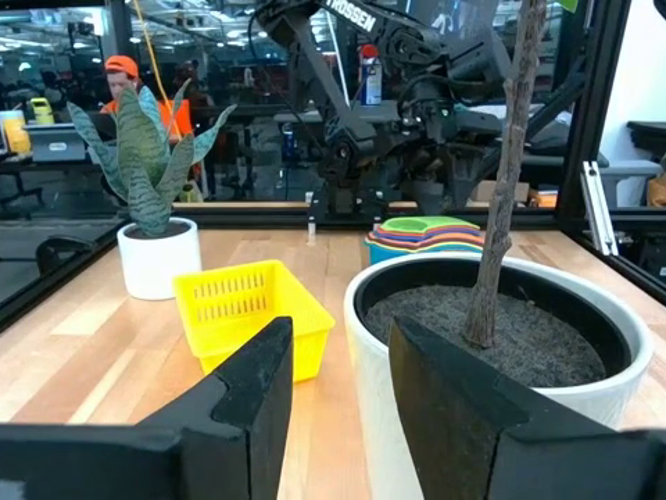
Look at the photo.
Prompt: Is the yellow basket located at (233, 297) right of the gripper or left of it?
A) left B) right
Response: A

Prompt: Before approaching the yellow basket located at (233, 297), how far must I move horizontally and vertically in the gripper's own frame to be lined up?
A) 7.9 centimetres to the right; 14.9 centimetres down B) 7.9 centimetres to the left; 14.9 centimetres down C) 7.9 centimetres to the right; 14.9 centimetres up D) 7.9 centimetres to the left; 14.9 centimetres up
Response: B

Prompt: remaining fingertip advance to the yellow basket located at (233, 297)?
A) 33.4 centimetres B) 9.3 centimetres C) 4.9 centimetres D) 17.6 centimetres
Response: A

